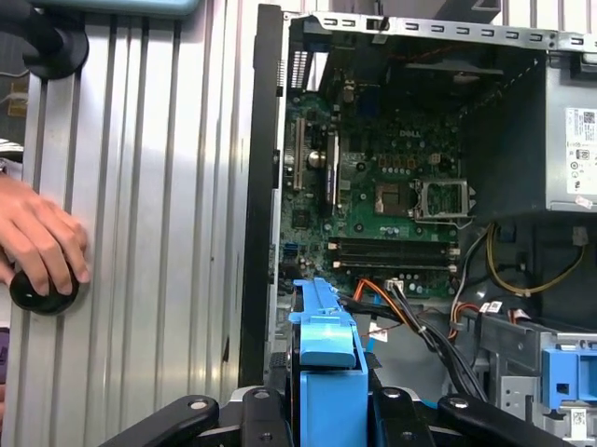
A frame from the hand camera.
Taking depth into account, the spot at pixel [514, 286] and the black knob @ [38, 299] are 55.4 centimetres apart.
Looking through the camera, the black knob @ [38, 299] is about 39.0 centimetres away.
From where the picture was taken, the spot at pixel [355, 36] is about 31.2 centimetres away.
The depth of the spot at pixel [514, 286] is 46.3 centimetres.
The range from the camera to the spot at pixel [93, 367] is 44.2 centimetres.
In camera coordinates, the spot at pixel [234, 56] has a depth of 47.6 centimetres.
